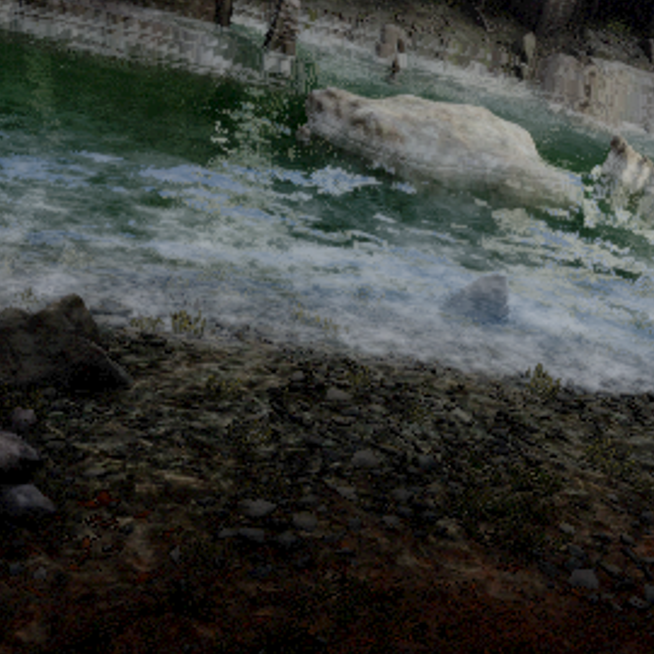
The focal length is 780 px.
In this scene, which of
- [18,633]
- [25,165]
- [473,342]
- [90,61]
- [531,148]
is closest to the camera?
[18,633]

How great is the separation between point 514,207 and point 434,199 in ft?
6.46

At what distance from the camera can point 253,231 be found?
13894mm

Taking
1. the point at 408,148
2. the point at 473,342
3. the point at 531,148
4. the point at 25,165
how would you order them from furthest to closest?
the point at 531,148 > the point at 408,148 > the point at 25,165 > the point at 473,342

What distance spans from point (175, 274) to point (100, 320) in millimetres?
2424

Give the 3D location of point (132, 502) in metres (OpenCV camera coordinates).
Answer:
(-1.26, 1.17, 5.12)

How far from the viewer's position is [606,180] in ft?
68.6

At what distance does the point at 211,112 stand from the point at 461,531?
676 inches

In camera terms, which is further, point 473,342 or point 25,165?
point 25,165

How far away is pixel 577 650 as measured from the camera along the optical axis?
4.09m

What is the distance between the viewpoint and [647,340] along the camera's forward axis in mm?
12341

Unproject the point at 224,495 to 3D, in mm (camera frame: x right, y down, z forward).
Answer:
(-699, 1187, 5371)

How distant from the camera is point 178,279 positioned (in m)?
10.4

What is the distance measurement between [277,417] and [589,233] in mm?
14255

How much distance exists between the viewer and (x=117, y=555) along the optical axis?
4507mm

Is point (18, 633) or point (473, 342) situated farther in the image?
point (473, 342)

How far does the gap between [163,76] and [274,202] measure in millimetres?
8453

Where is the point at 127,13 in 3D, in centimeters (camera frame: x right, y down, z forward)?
(-545, -859, 2321)

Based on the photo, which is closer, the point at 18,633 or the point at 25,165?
the point at 18,633

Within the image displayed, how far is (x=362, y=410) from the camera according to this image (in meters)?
7.22

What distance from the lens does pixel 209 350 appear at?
8303 mm

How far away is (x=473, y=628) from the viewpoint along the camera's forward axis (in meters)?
4.17

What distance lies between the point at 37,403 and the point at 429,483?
3.08 meters
